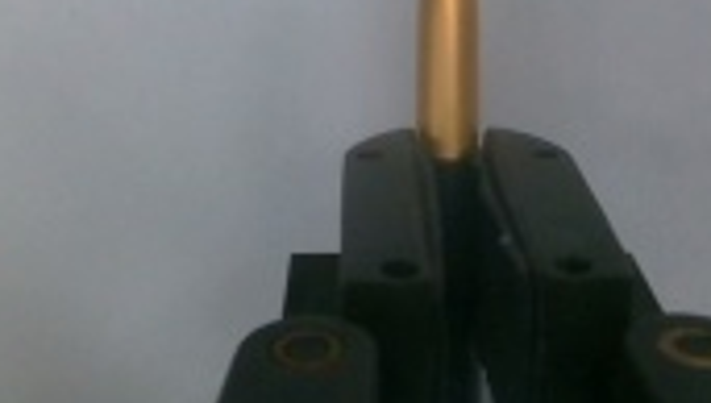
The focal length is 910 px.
So how far away from us is the gold-tipped brush at (446, 10) in this picture? Use a full sentence.

Looking through the camera, the gold-tipped brush at (446, 10) is about 91 mm away.

how far away is the spot at pixel (205, 118) from the camera in this shot
Use a full sentence.

From the lens, the spot at pixel (205, 118) is about 128 mm away.

Can you measure the gold-tipped brush at (446, 10) to the spot at pixel (251, 6)? Use a full sentence.

The segment joining the gold-tipped brush at (446, 10) and the spot at pixel (251, 6) has a length of 45 mm.

